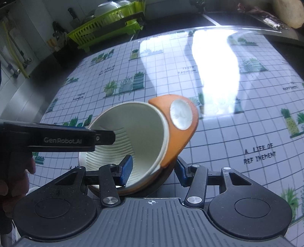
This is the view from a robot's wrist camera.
Query: How far from the camera would you say the orange bowl located at <182, 136> is?
Result: 11.6 centimetres
Query: Compute the depth of the green dish rack located at <107, 28> in camera coordinates.
Result: 59.4 centimetres
Query: Estimate the distance between the camera and the ribbed cream bowl located at <132, 129>.
Result: 15.9 centimetres
Query: Estimate the camera's range to the point at <215, 69>.
Result: 26.9 centimetres
Query: Work out how far the point at <147, 134> is from the camera's viewpoint.
Result: 14.7 centimetres
